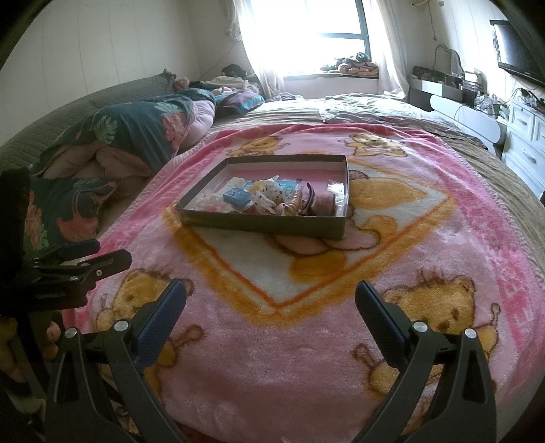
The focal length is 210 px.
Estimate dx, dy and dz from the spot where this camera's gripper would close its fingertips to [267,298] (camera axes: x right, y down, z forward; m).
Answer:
(-0.005, 0.048, 0.099)

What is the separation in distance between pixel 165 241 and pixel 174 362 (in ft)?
0.758

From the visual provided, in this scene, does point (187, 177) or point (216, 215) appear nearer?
point (216, 215)

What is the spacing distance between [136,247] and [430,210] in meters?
0.558

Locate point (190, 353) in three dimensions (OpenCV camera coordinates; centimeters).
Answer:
(-8.6, 13.9, 18.1)

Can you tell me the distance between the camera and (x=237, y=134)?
745 millimetres

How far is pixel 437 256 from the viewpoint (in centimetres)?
22.1

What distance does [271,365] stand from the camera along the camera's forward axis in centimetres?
16.5

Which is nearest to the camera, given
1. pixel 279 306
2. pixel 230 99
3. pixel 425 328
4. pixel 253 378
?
pixel 425 328

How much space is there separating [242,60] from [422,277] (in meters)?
3.051

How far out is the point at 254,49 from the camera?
2.002 meters

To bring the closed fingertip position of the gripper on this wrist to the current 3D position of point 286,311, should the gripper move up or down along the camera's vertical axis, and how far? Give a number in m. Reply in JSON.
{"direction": "down", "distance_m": 0.058}

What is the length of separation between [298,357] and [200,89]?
1.371m

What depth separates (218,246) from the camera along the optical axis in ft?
1.036

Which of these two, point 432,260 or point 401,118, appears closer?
point 432,260

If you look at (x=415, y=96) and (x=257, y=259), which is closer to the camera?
(x=257, y=259)

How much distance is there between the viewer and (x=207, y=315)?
216 mm

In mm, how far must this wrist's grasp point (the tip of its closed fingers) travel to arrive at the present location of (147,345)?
84

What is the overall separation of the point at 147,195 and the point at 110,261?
475mm

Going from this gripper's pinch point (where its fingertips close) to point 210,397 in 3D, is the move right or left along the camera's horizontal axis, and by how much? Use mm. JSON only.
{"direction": "left", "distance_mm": 59}

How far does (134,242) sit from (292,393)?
15.53 inches

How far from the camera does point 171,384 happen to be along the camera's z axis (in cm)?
15.5

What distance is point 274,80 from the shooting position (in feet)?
7.419

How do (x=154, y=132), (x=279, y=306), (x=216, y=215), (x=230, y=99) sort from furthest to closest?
(x=230, y=99) → (x=154, y=132) → (x=216, y=215) → (x=279, y=306)

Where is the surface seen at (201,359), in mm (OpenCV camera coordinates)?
(-72, 140, 175)

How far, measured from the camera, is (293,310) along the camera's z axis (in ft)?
0.688

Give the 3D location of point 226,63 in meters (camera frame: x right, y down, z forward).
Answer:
(-0.603, -2.206, 2.215)
